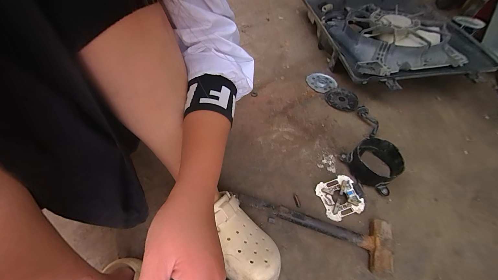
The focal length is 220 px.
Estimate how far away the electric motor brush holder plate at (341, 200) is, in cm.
50.8
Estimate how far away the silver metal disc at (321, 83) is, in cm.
78.1
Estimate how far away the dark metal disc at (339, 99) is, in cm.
72.6
